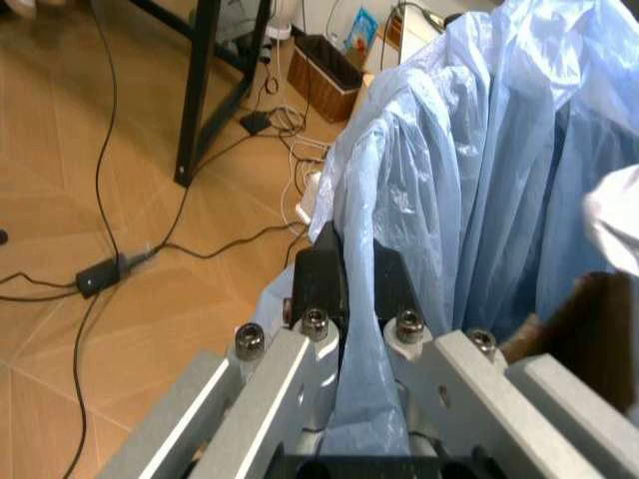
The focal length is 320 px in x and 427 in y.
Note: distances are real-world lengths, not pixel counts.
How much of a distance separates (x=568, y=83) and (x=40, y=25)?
1.891m

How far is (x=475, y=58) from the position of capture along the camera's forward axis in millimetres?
143

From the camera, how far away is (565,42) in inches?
5.66

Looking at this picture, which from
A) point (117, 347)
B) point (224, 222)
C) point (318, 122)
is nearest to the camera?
point (117, 347)

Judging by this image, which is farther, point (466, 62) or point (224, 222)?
point (224, 222)

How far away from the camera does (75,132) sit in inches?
44.72

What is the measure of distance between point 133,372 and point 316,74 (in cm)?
157.1

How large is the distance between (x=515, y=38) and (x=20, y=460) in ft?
3.100

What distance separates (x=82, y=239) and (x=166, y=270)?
0.791 feet

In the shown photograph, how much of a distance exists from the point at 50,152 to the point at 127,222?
1.048ft

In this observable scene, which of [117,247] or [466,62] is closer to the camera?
[466,62]

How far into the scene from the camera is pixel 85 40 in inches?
56.36

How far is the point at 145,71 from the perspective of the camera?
1.494m

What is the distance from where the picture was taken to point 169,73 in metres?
1.561

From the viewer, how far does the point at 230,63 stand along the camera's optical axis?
1.720 meters

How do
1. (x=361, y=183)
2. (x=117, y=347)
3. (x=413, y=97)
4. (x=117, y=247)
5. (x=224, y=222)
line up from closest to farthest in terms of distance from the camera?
(x=361, y=183) < (x=413, y=97) < (x=117, y=347) < (x=117, y=247) < (x=224, y=222)

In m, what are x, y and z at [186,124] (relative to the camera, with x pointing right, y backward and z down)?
(-0.450, -1.077, -0.298)

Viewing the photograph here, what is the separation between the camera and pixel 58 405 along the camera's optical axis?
715 mm

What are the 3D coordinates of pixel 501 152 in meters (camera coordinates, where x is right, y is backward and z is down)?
(0.086, -0.153, -0.032)

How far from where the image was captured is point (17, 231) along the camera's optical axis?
875mm

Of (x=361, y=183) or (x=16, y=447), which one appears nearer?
(x=361, y=183)

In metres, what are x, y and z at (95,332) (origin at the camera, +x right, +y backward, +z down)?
(-0.581, -0.824, 0.176)

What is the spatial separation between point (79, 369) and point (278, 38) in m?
1.937
